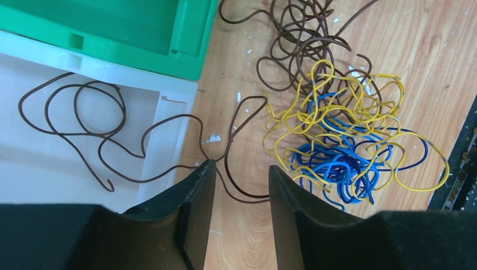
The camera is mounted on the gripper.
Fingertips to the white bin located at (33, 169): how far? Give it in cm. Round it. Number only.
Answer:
19
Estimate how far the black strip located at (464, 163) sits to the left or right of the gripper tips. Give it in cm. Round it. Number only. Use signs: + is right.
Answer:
23
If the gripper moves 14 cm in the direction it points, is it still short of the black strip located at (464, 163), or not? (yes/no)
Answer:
no
